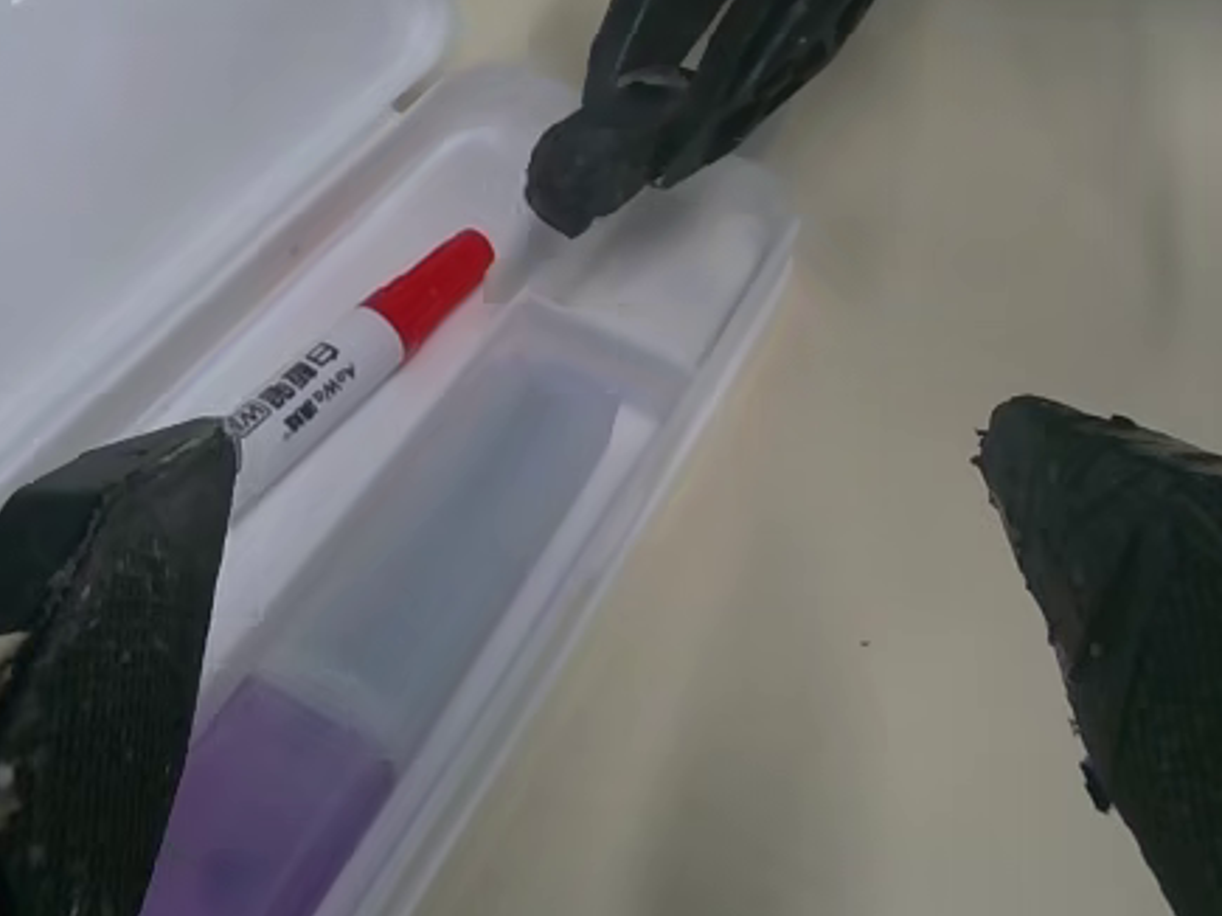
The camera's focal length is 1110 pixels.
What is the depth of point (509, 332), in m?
0.22
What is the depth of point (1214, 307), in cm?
23.8
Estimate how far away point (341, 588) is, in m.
0.18
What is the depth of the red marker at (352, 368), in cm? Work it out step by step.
Real span ≈ 1.4 cm
Endpoints: (323, 337), (373, 391)
Span in the image = sqrt((373 - 323)^2 + (391 - 337)^2) = 74 px
Distance from the camera = focal length * real span / span in the image = 1110 * 1.4 / 74 = 21.0 cm
